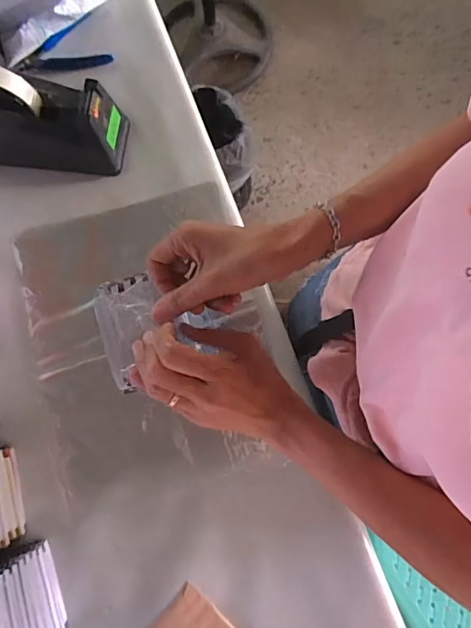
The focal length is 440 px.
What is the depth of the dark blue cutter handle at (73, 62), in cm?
57.1
